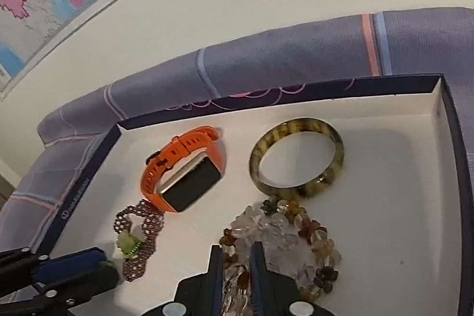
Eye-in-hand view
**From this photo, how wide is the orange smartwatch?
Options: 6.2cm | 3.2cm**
6.2cm

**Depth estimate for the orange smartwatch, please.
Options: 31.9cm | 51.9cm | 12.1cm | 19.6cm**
19.6cm

